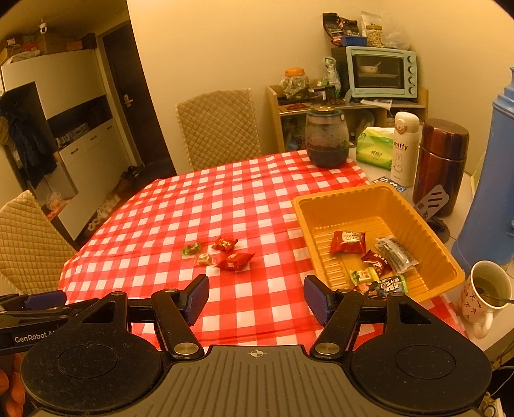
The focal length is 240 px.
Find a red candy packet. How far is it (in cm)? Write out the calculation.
Position in the image: (347, 242)
Opposite edges: (348, 231), (348, 253)
Size in the image = 253 - 231 = 22 px
Actual size ≈ 3.8 cm
Depth = focal length × actual size / size in the image = 240 × 3.8 / 22 = 41.5 cm
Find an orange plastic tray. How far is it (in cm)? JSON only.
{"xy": [375, 209], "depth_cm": 45.4}
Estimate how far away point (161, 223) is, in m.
0.588
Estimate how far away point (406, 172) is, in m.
0.499
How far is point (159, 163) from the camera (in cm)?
309.3
